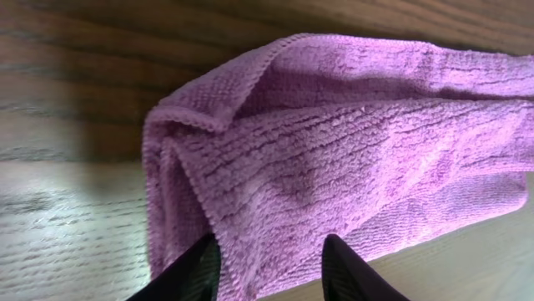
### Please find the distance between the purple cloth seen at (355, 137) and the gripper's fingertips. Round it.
My estimate: 6 cm.

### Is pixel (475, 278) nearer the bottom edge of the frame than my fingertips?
Yes.

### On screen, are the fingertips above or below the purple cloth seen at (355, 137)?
In the image, the fingertips are below the purple cloth seen at (355, 137).

